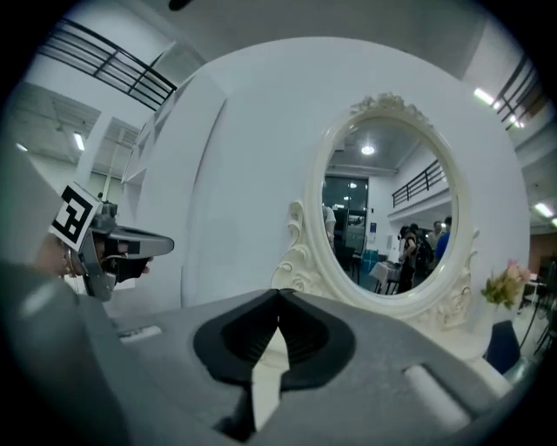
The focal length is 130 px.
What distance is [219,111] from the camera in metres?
0.627

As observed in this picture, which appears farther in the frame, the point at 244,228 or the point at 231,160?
the point at 231,160

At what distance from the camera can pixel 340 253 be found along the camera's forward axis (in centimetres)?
34.6

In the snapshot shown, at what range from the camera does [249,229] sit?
0.464 m

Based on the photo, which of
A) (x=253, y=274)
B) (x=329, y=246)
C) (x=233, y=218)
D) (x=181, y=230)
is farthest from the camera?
(x=181, y=230)

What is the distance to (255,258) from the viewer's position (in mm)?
442

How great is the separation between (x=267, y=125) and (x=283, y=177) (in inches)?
10.82

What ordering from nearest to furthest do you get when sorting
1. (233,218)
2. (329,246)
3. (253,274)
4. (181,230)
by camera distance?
(329,246), (253,274), (233,218), (181,230)

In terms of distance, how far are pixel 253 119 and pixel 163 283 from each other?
0.894m

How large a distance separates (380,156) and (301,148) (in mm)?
275

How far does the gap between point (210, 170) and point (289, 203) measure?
17.64 inches

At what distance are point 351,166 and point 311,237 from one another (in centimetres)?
26.2

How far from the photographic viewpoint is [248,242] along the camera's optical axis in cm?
45.9

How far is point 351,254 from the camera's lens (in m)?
0.347

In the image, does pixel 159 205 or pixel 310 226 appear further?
pixel 159 205

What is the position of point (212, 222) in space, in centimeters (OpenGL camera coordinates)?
(-28.8, 0.0, -53.1)

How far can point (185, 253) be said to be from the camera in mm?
581

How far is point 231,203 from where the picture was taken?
0.504m

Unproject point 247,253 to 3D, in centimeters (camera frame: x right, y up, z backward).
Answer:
(-11.4, -10.9, -45.5)

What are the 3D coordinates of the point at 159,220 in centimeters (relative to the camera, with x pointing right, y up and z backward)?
(-52.2, 0.7, -45.5)

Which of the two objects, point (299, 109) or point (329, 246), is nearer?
point (329, 246)

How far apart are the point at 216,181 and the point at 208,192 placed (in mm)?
63

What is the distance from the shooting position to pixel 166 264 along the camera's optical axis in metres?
0.495
